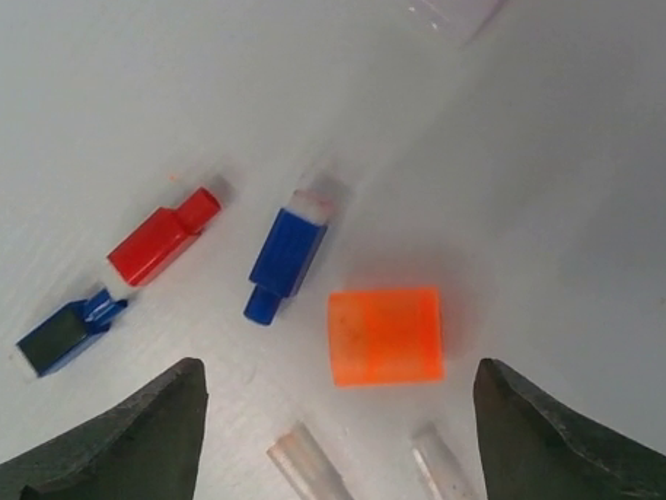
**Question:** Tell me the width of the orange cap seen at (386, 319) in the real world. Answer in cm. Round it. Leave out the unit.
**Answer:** 3

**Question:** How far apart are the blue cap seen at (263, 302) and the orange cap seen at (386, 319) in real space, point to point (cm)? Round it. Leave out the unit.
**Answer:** 4

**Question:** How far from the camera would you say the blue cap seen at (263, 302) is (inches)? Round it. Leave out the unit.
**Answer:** 7

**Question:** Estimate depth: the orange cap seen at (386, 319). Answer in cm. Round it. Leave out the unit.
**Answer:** 17

